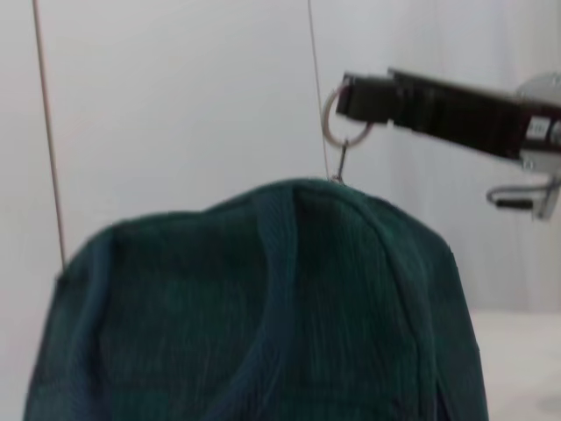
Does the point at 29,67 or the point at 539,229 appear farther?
the point at 539,229

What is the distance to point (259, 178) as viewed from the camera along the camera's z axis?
642 mm

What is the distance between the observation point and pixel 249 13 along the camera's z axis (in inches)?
25.64

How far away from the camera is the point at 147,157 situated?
533 mm

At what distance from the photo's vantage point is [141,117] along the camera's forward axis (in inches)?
20.95

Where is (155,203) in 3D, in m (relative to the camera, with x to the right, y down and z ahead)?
(-0.120, -0.009, 0.536)

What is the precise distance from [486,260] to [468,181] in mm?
166

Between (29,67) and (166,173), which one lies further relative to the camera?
(166,173)

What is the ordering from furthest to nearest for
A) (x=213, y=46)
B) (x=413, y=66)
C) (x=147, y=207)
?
1. (x=413, y=66)
2. (x=213, y=46)
3. (x=147, y=207)

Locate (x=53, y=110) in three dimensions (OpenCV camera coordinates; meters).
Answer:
(-0.193, -0.089, 0.469)

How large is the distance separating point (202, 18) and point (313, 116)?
0.200m

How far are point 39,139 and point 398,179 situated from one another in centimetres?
56.8

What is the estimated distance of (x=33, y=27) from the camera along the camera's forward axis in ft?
1.518

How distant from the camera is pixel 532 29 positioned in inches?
53.80

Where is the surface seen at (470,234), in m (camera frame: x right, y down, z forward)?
(0.372, 0.041, 1.023)

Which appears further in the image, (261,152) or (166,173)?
(261,152)

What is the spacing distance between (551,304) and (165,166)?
3.670ft

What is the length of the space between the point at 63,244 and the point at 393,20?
0.661 meters

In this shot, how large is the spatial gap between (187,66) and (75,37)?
0.405 feet

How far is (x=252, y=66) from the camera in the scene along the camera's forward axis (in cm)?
64.9

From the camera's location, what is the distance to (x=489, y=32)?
1162 mm

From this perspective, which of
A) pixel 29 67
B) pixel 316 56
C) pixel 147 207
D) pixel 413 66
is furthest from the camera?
pixel 413 66

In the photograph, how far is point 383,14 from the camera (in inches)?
34.05
